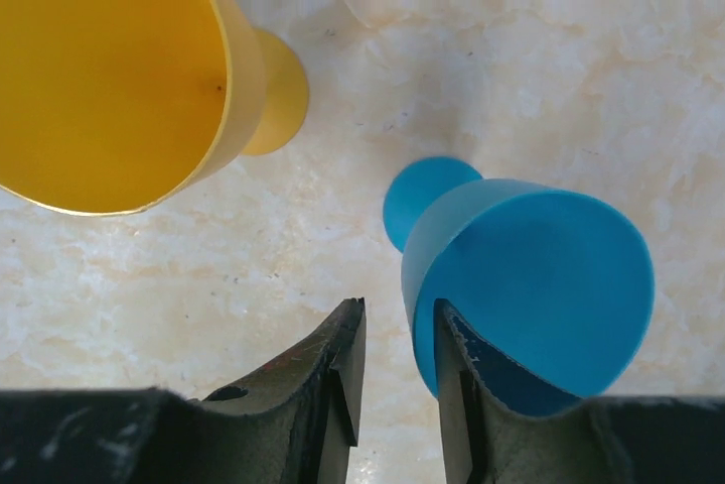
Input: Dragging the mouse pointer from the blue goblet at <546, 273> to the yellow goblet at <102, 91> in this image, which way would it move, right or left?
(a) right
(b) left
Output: (b) left
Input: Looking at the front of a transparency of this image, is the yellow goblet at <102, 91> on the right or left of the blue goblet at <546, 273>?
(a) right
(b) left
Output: (b) left
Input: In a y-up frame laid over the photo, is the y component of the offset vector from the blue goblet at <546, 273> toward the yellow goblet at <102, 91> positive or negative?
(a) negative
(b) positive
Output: (b) positive
